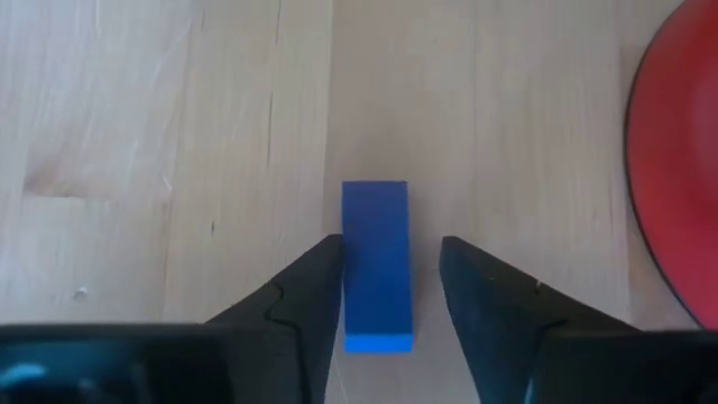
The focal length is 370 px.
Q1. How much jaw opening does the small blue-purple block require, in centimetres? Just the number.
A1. 1.7

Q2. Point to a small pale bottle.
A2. no small pale bottle in this image

